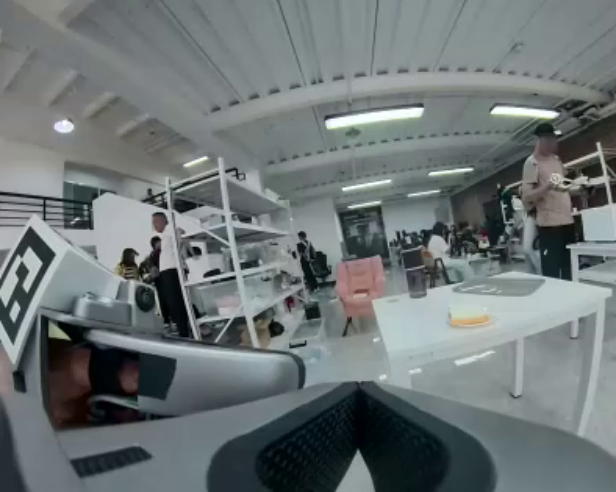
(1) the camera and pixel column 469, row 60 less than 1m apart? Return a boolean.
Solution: false
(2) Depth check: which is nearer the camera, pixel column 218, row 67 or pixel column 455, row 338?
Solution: pixel column 455, row 338
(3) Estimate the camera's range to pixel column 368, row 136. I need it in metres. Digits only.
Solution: 3.97
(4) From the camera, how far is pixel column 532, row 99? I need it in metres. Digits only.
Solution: 2.31
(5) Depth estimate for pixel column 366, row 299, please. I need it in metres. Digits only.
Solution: 2.70
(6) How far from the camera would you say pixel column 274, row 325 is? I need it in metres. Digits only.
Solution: 2.80
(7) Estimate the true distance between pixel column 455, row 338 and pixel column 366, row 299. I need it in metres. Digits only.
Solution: 2.25
